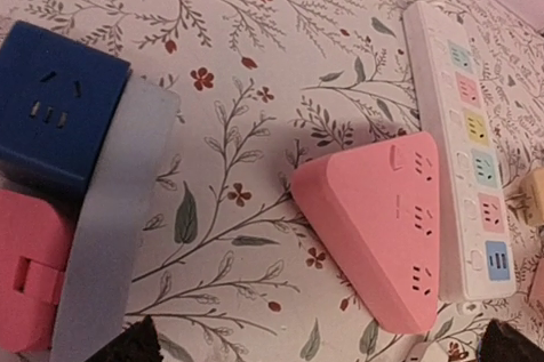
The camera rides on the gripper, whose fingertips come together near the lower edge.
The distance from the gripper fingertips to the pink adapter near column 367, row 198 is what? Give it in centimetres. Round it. 13
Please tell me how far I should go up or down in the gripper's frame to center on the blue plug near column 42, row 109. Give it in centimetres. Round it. 5 up
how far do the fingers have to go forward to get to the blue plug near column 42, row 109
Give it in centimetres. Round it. 6
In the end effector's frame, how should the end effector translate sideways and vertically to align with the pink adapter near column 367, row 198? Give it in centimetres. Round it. 3 right, 3 down
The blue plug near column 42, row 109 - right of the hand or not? No
